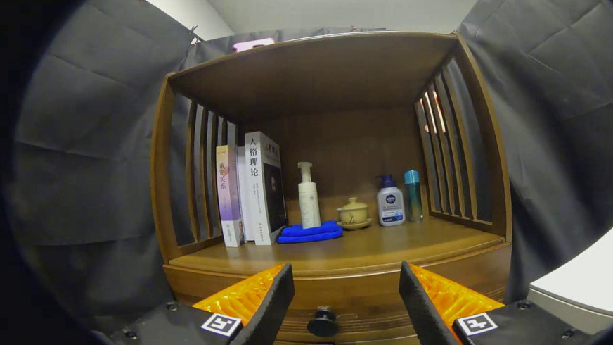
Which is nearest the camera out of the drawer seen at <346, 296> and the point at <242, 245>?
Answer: The nearer to the camera, of the drawer seen at <346, 296> and the point at <242, 245>, is the drawer seen at <346, 296>.
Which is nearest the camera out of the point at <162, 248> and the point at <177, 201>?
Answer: The nearer to the camera, of the point at <162, 248> and the point at <177, 201>, is the point at <162, 248>.
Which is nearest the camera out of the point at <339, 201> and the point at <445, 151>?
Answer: The nearer to the camera, of the point at <339, 201> and the point at <445, 151>, is the point at <445, 151>.
